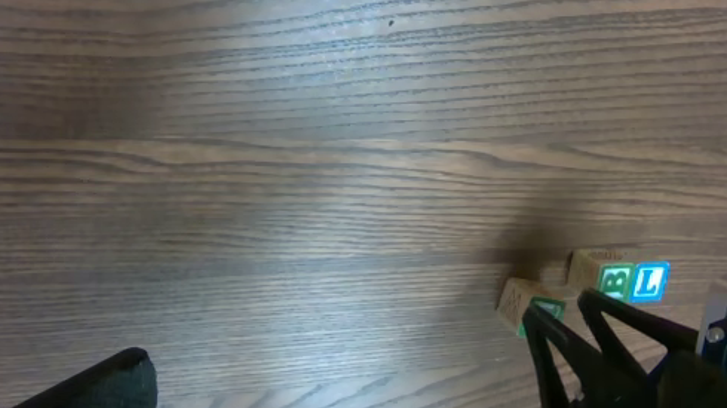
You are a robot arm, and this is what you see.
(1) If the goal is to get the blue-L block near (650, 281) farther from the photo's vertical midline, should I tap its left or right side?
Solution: left
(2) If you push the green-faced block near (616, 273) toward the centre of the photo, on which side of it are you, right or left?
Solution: right
